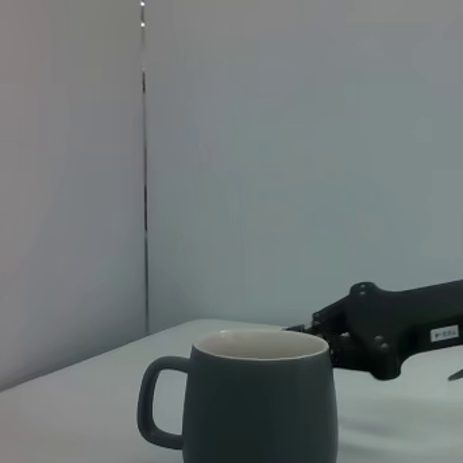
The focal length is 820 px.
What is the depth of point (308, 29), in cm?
82.0
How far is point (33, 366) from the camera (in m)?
0.729
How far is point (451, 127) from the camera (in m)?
0.802
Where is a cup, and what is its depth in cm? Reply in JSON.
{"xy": [259, 439], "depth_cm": 45.4}
